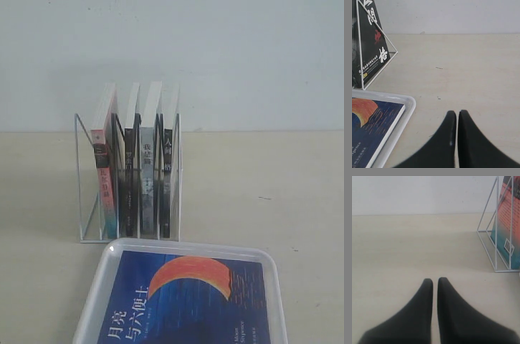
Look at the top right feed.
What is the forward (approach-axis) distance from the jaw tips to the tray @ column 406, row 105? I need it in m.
0.205 m
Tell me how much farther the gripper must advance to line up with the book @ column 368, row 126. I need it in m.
0.144 m
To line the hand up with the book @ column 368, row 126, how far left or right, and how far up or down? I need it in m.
left by 0.148 m / down by 0.107 m
